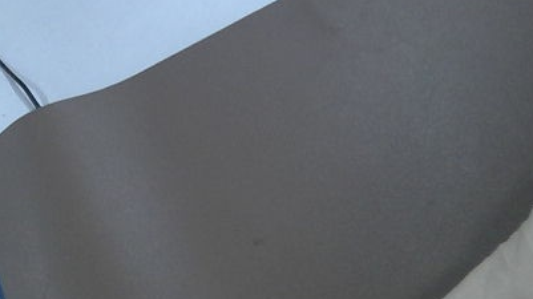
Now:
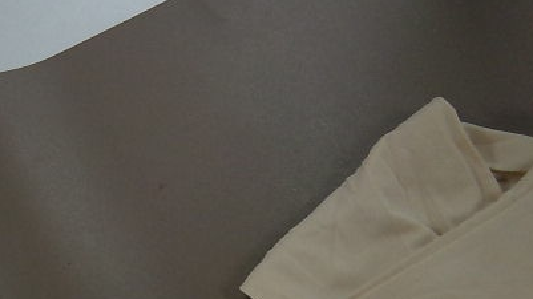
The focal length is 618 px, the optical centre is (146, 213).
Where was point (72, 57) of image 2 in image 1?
[154, 79]
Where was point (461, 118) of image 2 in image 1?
out of view
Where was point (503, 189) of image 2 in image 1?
out of view
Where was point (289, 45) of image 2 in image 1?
[420, 64]
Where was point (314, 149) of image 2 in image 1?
[453, 202]
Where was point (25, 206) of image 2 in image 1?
[98, 260]
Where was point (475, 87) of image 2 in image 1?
out of view
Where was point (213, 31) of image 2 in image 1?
[323, 45]
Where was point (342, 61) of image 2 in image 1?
[491, 85]
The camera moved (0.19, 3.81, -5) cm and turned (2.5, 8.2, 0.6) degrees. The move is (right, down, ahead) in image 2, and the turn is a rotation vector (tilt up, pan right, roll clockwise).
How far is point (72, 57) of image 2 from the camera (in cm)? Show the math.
In image 1: (154, 79)
Lens distortion: small
Without the rotation = (154, 79) rotated by (-2.5, -8.2, -0.6) degrees = (64, 106)
Parallax in y = 106 - 57 = 49 px
Pixels from centre = 106 - 213 = -107 px
Depth = (focal length * move down - pixels from centre * move ahead) / parallax = (618 * 3.81 - (-107) * (-5)) / 49 = (2354.58 - 535) / 49 = 1819.58 / 49 = 37.1 cm
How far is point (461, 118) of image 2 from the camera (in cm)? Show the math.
In image 1: out of view, so can't triangulate
Estimated depth ≈ 30.7 cm
